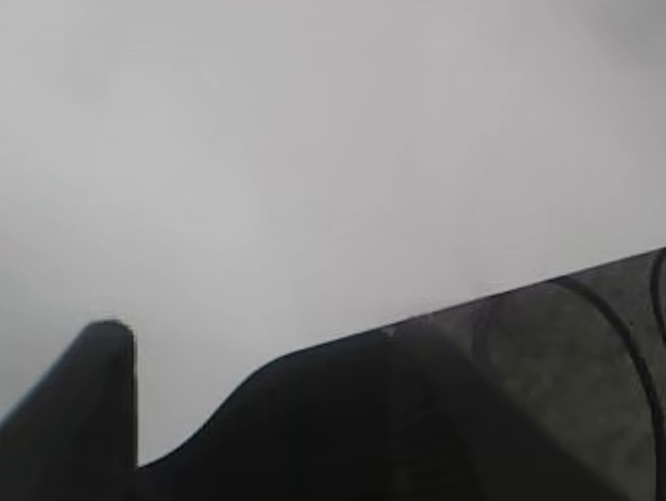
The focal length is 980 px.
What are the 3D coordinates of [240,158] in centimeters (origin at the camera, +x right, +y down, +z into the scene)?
(-3.3, -3.2, 34.6)

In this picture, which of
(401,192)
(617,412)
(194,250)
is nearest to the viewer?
(194,250)

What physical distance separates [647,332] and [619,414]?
0.117 meters

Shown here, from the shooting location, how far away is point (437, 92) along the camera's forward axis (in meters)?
0.377

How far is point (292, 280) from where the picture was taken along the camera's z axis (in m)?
0.360

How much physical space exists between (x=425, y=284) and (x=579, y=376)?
1.054m

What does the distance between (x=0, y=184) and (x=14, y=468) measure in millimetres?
244

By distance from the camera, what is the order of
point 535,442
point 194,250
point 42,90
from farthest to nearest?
point 194,250
point 42,90
point 535,442

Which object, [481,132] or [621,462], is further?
[621,462]

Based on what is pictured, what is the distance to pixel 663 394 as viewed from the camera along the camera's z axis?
143.8 cm

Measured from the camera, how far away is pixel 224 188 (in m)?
0.345

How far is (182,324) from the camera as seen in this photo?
344mm

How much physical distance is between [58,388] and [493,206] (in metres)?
0.309

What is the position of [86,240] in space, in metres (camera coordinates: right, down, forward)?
(-0.083, -0.003, 0.326)

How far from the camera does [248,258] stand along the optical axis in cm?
35.2

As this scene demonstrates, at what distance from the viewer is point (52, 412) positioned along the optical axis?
94mm

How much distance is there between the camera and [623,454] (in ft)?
4.670

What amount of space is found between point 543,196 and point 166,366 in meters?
0.166

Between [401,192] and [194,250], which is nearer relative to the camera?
[194,250]

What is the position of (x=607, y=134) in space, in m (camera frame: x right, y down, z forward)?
(0.112, -0.048, 0.412)

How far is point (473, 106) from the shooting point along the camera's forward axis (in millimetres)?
384

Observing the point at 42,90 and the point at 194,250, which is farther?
the point at 194,250

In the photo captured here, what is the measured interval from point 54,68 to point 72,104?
0.044ft
